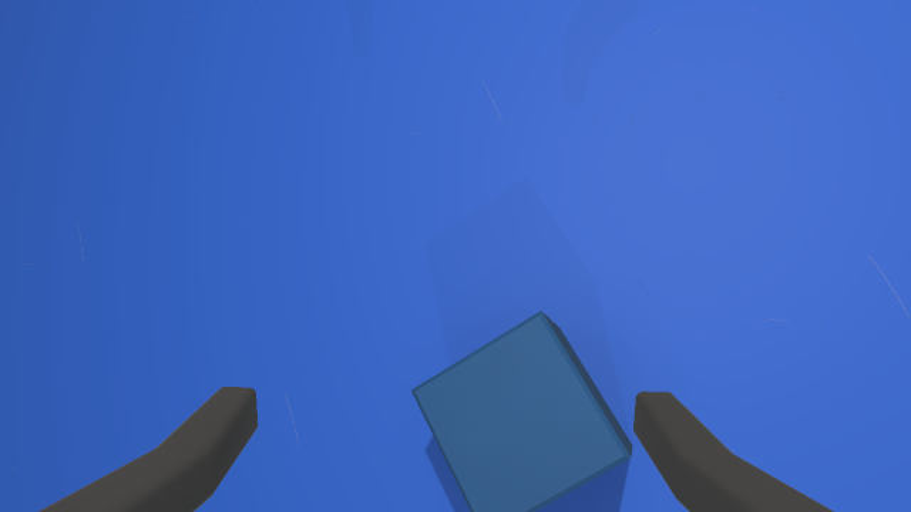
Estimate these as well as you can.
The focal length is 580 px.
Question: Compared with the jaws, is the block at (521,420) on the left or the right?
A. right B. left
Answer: A.

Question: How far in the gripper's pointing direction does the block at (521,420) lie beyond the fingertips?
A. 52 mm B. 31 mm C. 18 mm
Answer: A.

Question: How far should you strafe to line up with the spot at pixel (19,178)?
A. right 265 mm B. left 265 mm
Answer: B.

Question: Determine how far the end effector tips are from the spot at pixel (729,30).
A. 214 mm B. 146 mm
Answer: A.

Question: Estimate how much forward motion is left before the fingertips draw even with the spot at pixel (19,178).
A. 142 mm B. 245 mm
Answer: B.

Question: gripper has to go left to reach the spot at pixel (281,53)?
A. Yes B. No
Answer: A.

